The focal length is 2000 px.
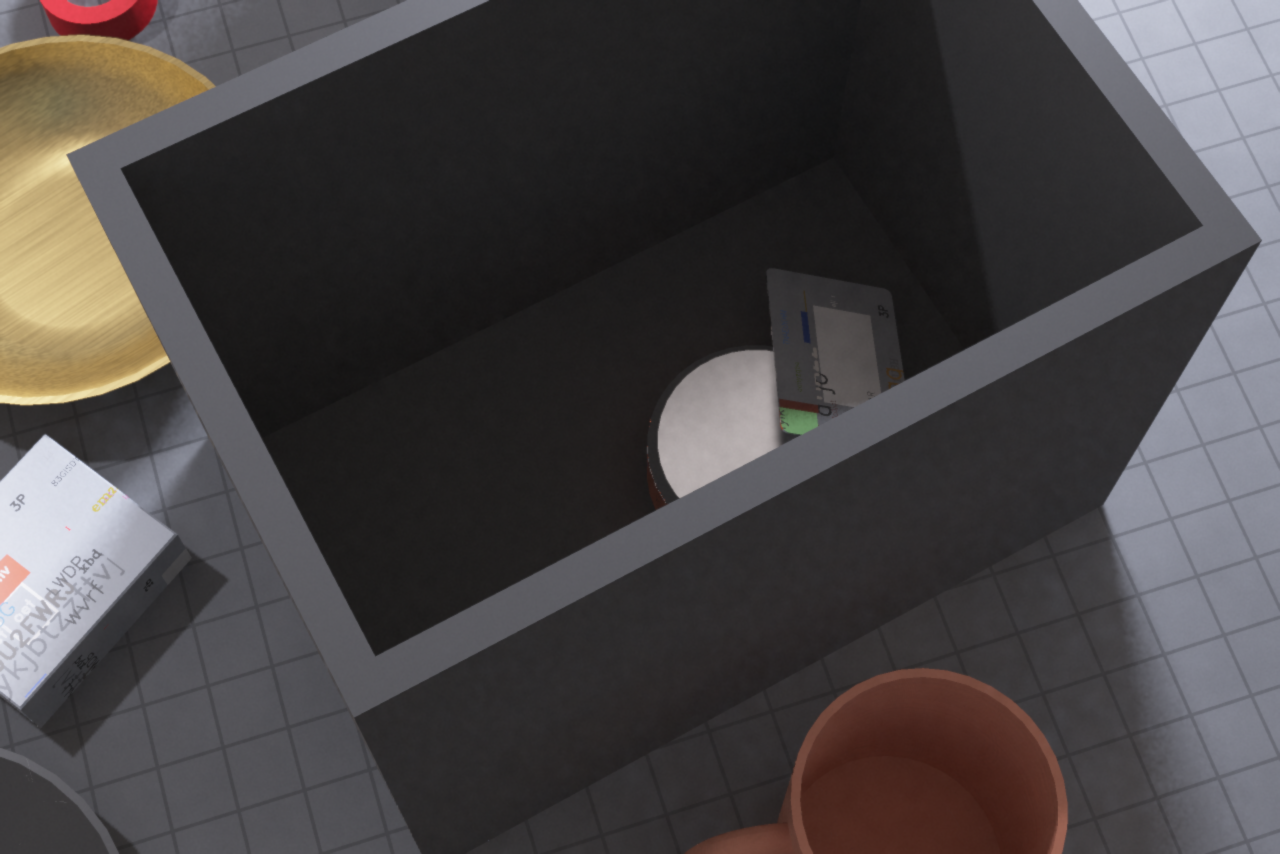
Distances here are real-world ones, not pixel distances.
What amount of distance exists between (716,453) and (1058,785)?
19.3 centimetres

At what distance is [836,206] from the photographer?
0.849 m

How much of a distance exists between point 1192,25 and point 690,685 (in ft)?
1.307

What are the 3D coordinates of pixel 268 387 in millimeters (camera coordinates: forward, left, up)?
(772, 143, 15)

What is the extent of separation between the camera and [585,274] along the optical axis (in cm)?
83.1

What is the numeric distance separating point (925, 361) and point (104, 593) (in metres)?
0.337

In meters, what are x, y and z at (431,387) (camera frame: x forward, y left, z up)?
(0.815, 0.085, 0.016)

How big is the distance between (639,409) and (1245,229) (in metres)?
0.285

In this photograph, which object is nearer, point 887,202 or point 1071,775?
point 1071,775

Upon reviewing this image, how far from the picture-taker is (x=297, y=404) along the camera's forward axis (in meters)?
0.797

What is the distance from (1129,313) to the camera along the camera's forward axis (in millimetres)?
590

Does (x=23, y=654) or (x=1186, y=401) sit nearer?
(x=23, y=654)

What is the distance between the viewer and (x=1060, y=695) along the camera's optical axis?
768 millimetres

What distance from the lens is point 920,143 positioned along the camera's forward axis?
2.509 feet

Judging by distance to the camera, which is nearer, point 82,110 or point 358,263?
point 358,263

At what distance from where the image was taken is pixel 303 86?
61.8cm

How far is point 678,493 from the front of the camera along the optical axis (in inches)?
29.90
